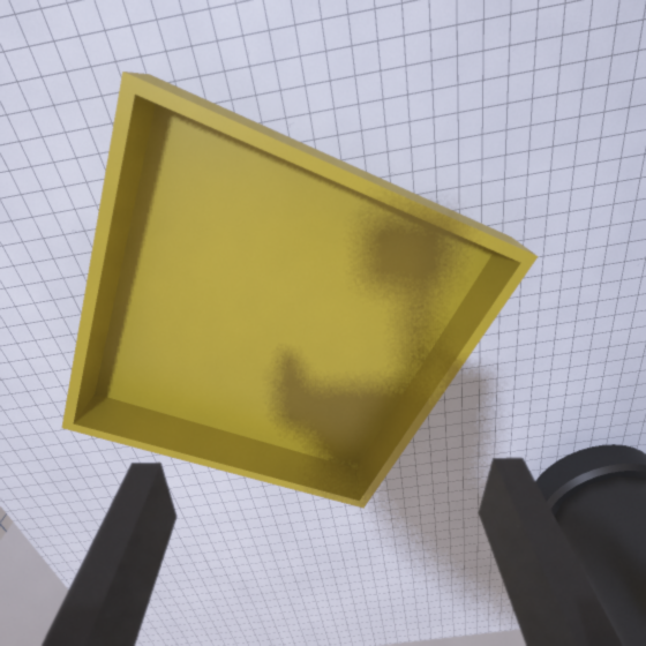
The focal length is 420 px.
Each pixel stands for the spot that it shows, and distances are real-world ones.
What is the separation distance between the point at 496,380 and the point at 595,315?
2.56 inches

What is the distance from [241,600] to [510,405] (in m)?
0.285

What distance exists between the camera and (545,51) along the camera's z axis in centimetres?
17.7

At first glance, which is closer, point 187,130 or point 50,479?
point 187,130

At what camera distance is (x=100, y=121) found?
18.6 centimetres

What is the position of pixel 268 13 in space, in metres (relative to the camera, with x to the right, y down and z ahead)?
(-0.022, -0.123, 0.168)

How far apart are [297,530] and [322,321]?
0.184 m

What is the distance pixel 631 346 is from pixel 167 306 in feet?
0.877

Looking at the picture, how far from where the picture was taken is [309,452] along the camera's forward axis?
28.0 centimetres

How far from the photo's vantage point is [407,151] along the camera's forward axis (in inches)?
7.66

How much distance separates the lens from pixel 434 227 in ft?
0.686

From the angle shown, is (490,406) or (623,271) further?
(490,406)

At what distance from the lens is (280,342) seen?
0.783 feet

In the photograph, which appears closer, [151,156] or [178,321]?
[151,156]

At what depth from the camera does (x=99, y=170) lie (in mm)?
195

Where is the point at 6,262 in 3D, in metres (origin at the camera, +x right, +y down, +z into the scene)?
(-0.161, -0.031, 0.215)

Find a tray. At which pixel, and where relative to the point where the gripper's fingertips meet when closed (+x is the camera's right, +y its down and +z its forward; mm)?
[271, 300], offset (-28, -54, 118)

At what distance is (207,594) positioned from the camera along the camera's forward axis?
36.1 centimetres
